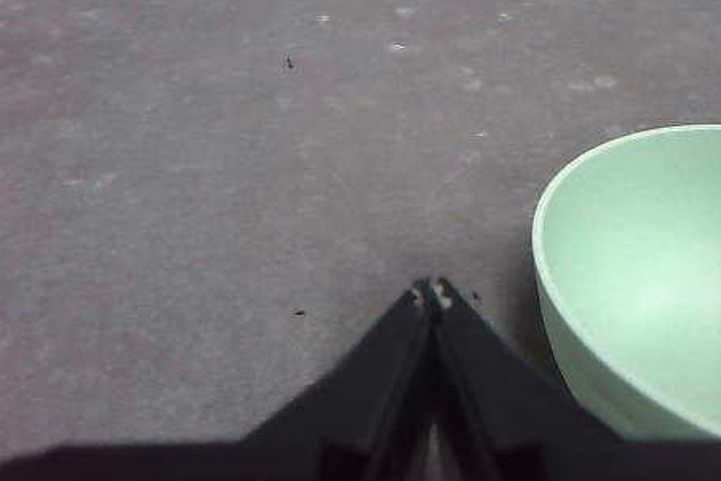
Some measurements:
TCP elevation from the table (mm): 122
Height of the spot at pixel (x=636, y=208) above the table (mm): 50
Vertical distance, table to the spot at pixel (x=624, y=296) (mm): 22
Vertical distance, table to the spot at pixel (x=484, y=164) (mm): 0
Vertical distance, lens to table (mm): 216
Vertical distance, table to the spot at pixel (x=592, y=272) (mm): 38
